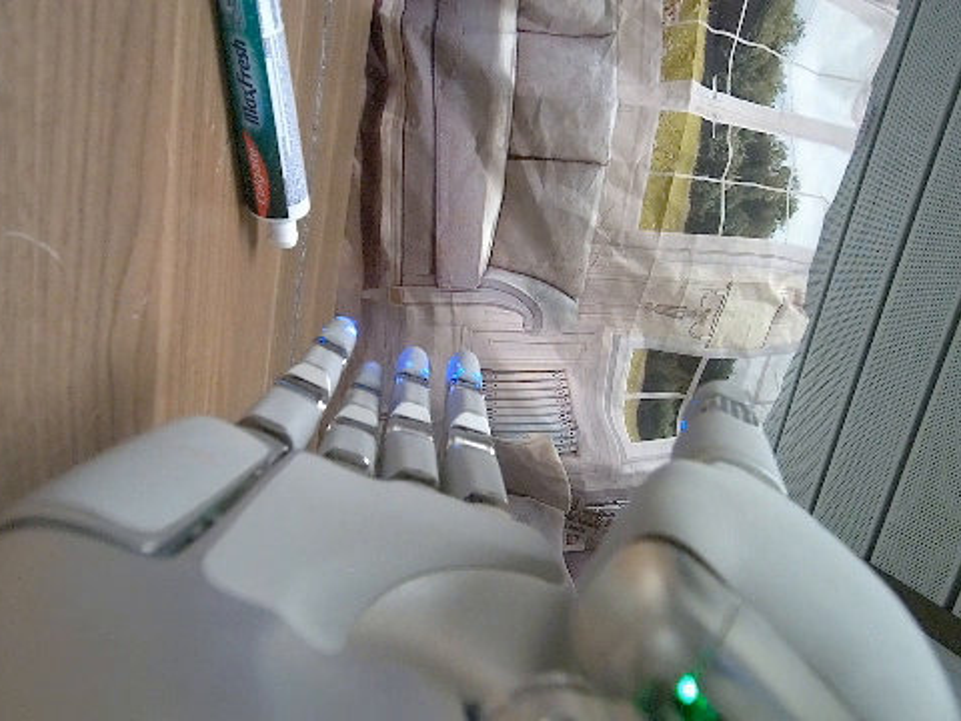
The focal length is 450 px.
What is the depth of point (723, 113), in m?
0.657
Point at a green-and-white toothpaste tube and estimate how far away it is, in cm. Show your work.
Pixel: (253, 31)
Edges: (237, 126), (294, 118)
Span in the image = √((294 − 237)² + (126 − 118)²) = 58 px
Physical span ≈ 3.0 cm
Distance = focal length × physical span / span in the image = 450 × 3.0 / 58 = 23.3 cm
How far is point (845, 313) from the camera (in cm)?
142.9
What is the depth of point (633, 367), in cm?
79.1
